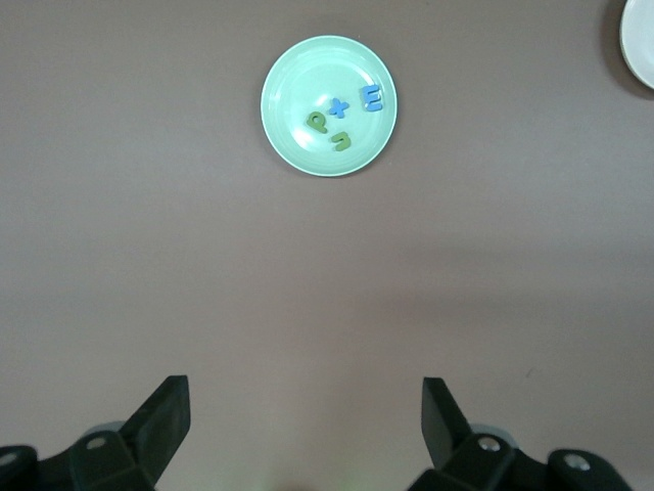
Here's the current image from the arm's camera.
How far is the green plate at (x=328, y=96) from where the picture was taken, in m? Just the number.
0.595
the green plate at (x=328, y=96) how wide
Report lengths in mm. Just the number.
200
